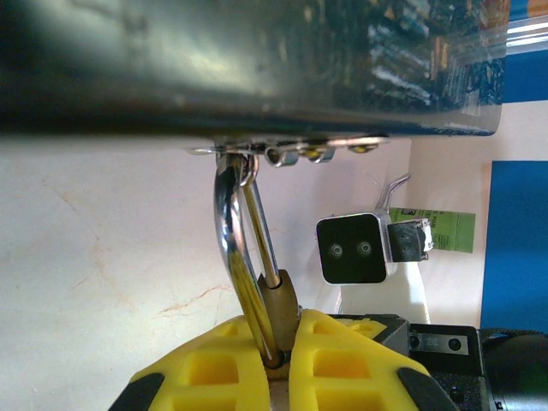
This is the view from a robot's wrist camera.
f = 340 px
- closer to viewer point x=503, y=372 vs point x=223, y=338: point x=223, y=338
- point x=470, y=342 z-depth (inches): 7
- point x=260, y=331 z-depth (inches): 3
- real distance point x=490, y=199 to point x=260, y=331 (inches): 25
